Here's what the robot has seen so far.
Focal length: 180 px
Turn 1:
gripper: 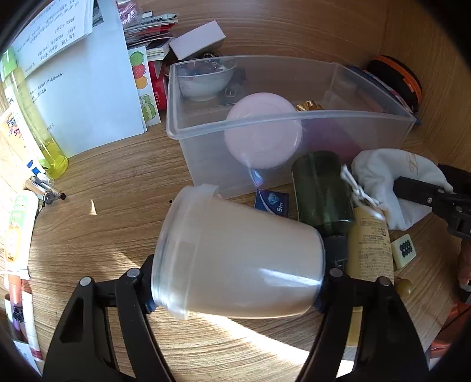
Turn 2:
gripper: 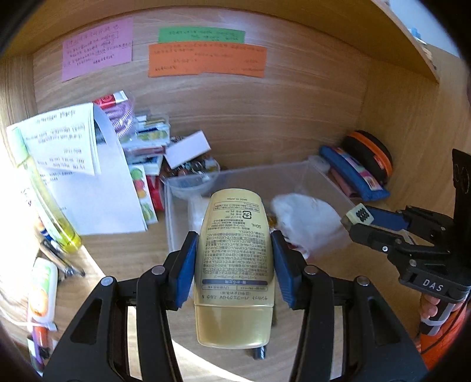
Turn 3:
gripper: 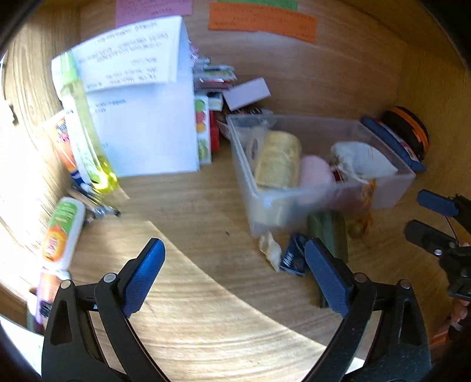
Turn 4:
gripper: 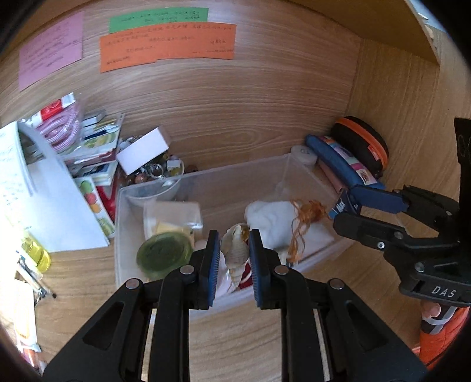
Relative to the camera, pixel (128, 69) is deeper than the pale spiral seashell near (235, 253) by 69 mm.
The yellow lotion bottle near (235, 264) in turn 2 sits 93 mm from the camera.
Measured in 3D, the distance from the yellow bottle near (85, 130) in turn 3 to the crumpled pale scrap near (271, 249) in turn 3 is 269 mm.
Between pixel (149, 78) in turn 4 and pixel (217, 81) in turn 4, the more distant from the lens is pixel (217, 81) in turn 4.
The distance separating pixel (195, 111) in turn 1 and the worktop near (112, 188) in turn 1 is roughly 146 mm.
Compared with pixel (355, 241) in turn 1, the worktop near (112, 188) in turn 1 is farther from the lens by 51 mm.
